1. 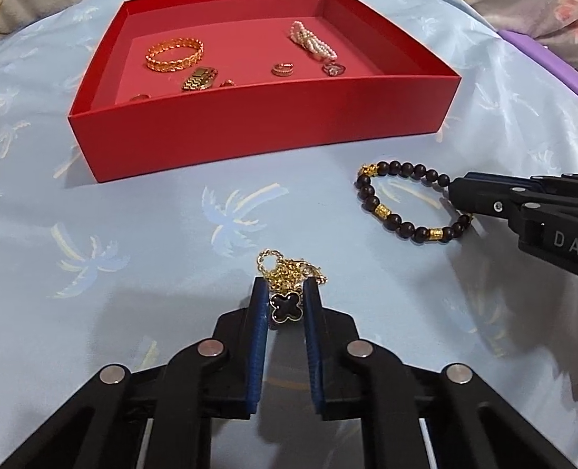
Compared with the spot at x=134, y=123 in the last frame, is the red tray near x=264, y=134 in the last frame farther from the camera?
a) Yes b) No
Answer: a
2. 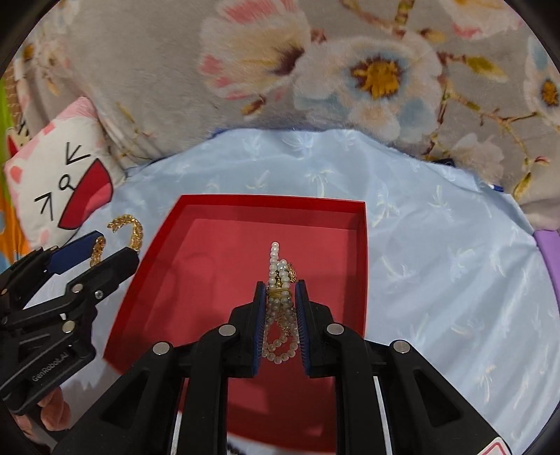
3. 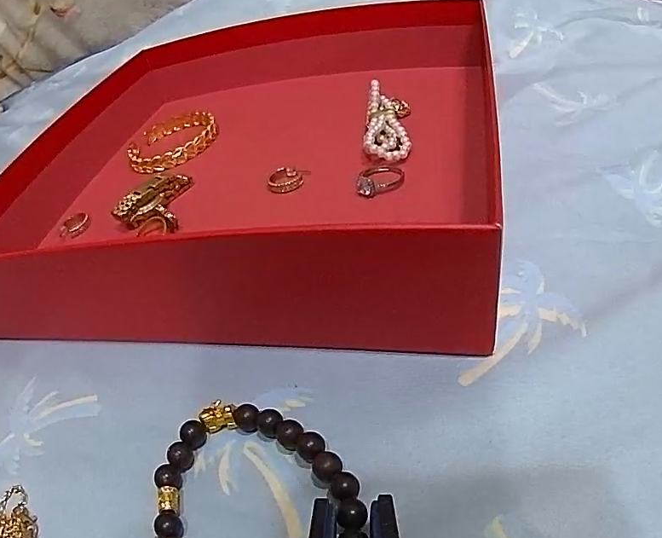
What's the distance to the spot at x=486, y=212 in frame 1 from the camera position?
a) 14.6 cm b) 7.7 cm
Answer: a
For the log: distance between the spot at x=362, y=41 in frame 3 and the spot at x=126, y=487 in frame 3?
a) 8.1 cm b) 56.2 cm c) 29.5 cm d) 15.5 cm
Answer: c
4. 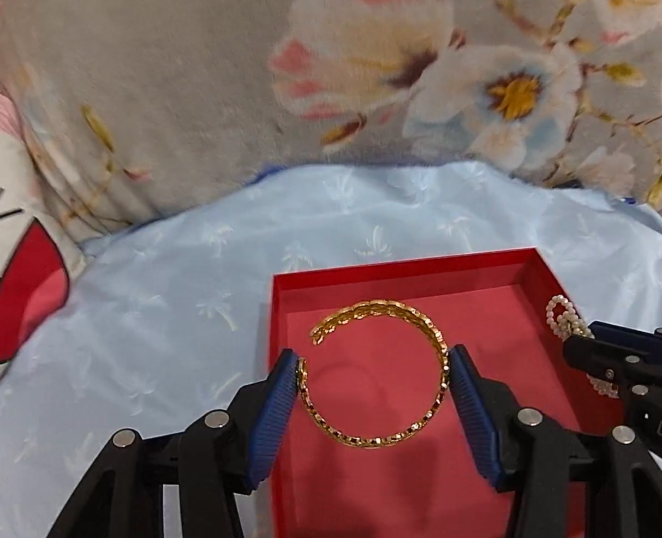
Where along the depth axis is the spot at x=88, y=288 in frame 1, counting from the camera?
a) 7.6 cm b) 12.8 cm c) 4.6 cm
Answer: b
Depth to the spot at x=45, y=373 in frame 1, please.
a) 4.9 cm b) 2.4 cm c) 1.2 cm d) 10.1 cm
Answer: d
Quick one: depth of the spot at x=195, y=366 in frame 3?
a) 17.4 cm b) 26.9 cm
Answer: a
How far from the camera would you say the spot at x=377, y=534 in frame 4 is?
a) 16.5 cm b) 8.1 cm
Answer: a
